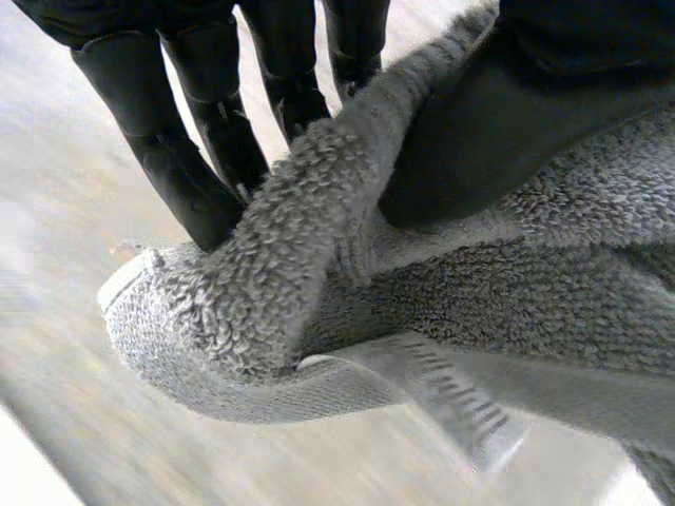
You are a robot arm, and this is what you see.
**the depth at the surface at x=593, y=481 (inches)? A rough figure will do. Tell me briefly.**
The camera is separated from the surface at x=593, y=481 by 19 inches.

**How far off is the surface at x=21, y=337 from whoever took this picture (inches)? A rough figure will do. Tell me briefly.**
The camera is separated from the surface at x=21, y=337 by 19 inches.

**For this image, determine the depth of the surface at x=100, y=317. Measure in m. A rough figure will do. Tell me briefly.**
The surface at x=100, y=317 is at a depth of 0.50 metres.

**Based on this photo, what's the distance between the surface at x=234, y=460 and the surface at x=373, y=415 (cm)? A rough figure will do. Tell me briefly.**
The surface at x=234, y=460 and the surface at x=373, y=415 are 17 centimetres apart.

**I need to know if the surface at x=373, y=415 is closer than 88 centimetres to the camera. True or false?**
true

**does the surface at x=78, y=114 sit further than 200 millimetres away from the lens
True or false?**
true

